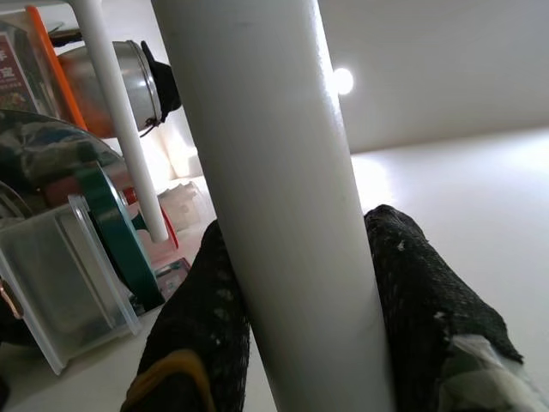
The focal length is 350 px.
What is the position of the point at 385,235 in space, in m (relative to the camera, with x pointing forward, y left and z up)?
(0.073, -0.023, -0.007)

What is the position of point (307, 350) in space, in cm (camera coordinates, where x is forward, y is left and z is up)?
(6.6, -0.6, -2.9)

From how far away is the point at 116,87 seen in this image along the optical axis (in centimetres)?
50.2

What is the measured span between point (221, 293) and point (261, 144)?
1.14 inches

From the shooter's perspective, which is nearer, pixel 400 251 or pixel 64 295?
pixel 400 251

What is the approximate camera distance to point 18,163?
0.89 meters

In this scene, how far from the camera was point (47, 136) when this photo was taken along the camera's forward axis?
0.91 metres

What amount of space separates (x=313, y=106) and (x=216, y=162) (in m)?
0.02

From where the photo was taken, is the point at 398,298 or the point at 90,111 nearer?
the point at 398,298

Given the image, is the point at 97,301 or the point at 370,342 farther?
the point at 97,301

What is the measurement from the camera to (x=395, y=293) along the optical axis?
64 millimetres

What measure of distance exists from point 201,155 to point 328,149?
0.080 ft

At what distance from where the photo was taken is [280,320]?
0.07 m

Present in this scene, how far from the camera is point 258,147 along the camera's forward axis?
61mm

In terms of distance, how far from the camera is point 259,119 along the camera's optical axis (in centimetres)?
6.0

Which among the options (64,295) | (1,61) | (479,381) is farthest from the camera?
(1,61)

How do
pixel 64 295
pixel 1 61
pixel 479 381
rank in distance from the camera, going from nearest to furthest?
pixel 479 381 < pixel 64 295 < pixel 1 61

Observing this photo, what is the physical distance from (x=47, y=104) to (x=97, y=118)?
5.16 inches

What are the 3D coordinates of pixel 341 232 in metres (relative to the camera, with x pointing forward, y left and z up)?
(0.065, -0.012, -0.006)

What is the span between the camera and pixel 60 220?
596 mm

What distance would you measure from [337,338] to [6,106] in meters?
1.08

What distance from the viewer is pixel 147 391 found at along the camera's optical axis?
0.06 m
